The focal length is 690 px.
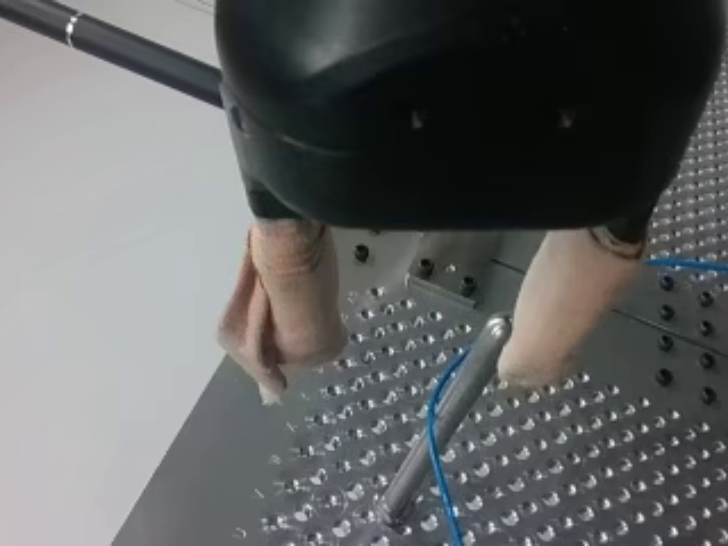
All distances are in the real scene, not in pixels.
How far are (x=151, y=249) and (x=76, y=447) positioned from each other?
0.13 metres

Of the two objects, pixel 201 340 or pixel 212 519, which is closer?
pixel 212 519

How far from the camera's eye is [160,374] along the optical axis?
36.6 cm

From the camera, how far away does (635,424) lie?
413 millimetres

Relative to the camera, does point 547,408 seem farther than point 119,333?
Yes

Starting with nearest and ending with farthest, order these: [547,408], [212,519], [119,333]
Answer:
[212,519], [119,333], [547,408]

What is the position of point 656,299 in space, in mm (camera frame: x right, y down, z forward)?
(210, 19, 489)

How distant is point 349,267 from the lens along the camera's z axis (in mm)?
444

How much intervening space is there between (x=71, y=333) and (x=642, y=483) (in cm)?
32.6

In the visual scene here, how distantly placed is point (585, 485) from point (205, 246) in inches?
10.41

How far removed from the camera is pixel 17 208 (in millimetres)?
418

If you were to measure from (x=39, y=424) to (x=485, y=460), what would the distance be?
227 millimetres

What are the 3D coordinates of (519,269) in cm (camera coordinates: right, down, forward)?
(10.9, -0.2, 47.9)

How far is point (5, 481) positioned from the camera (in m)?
0.32

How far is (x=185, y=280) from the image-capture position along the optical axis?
40.9 cm

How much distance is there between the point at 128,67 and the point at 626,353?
1.486 feet

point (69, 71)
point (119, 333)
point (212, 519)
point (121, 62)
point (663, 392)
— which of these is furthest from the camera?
point (121, 62)

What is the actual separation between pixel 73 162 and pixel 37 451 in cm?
20.2

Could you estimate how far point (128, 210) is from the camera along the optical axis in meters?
0.44

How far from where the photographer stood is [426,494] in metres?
0.35

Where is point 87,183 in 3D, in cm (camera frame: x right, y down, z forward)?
(-17.3, -5.6, 44.4)

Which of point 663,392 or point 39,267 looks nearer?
point 39,267

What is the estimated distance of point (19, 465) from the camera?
0.32 m
